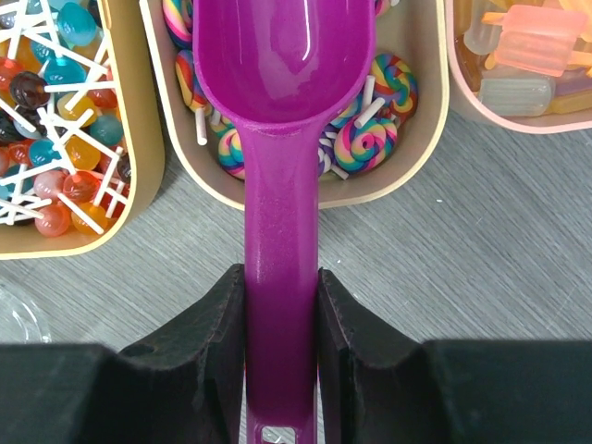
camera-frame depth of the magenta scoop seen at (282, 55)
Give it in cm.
The depth of the magenta scoop seen at (282, 55) is 13.9 cm.
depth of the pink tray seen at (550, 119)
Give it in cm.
The depth of the pink tray seen at (550, 119) is 15.3 cm.
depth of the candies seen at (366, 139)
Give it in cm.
The depth of the candies seen at (366, 139) is 16.3 cm.
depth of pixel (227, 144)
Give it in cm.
The depth of pixel (227, 144) is 16.5 cm.
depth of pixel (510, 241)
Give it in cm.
The depth of pixel (510, 241) is 20.0 cm.
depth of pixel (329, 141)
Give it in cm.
The depth of pixel (329, 141) is 17.2 cm.
